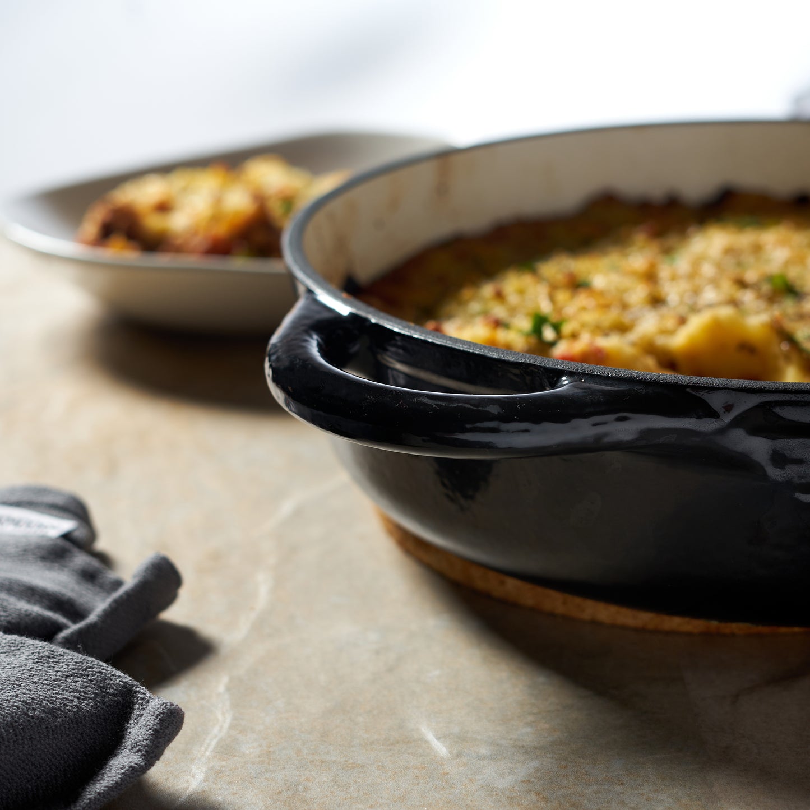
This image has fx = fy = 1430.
Estimate how far from the lens the casserole dish handle at (463, 415) is.
Answer:
Approx. 14.0 inches.
the camera and the folded cloth edge at (125, 611) more than 8 inches apart? (yes/no)
Answer:
Yes.
The folded cloth edge at (125, 611) to the potato chunk at (728, 346), how far?
Answer:
Approx. 8.0 inches.
For this image, is the food on serving dish at (205, 208) less than 20 inches away from the camera? (yes/no)
Answer:
No.
depth from camera for point (388, 271)
Answer:
Approx. 23.2 inches.
Which one is more distant from the lens: the potato chunk at (728, 346) or point (382, 261)?
Answer:
Point (382, 261).
distance from camera to point (748, 214)?
Answer:
Approx. 24.8 inches.
Estimate how far from the lens point (652, 191) is.
Answer:
Approx. 25.5 inches.
